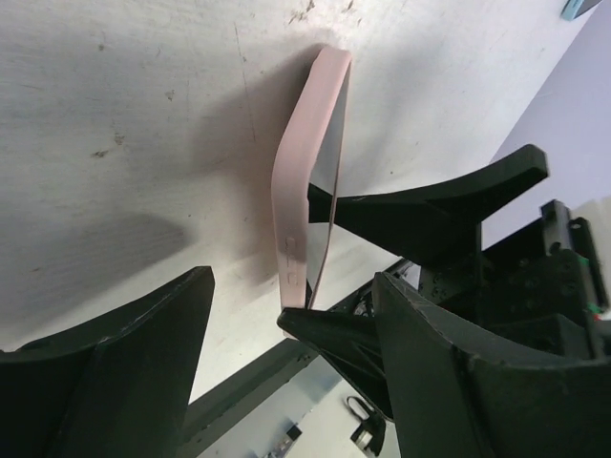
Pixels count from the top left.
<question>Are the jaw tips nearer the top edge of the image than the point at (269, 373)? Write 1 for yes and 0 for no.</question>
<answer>1.</answer>
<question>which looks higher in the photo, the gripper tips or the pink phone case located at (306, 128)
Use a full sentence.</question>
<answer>The pink phone case located at (306, 128) is higher in the photo.</answer>
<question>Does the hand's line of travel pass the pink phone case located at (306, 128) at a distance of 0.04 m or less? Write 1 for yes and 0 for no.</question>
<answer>0</answer>
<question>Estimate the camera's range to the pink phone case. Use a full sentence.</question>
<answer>Seen from the camera, the pink phone case lies at a depth of 0.117 m.</answer>
